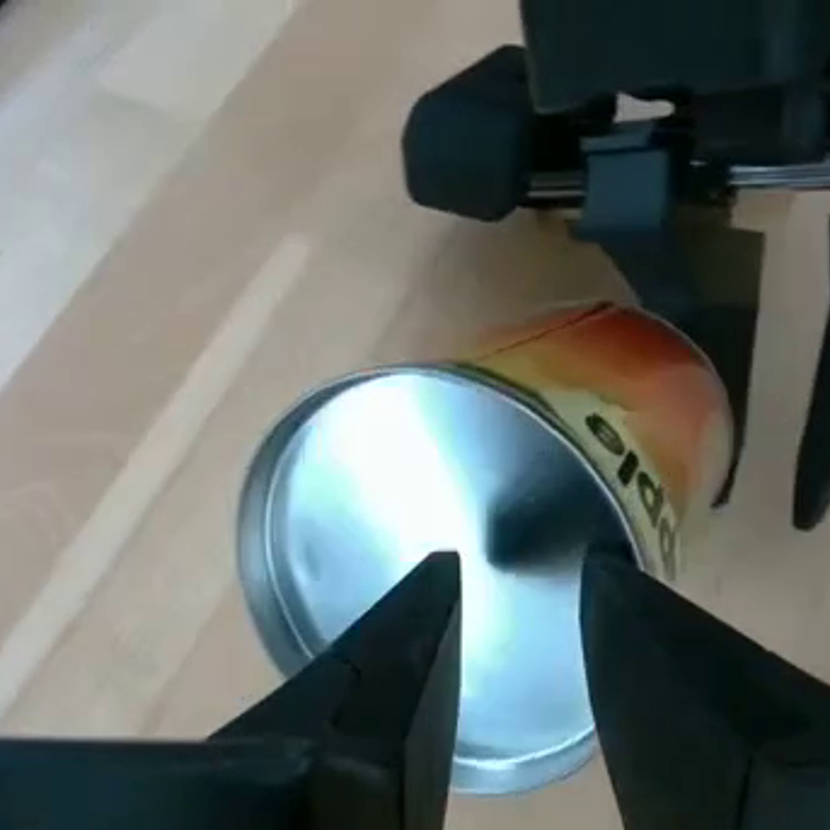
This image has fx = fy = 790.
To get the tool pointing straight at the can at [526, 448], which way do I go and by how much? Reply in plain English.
Needs 2 millimetres to the right and 13 millimetres up to point at the can at [526, 448].

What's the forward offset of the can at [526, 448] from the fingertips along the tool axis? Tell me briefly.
Roughly 17 millimetres.

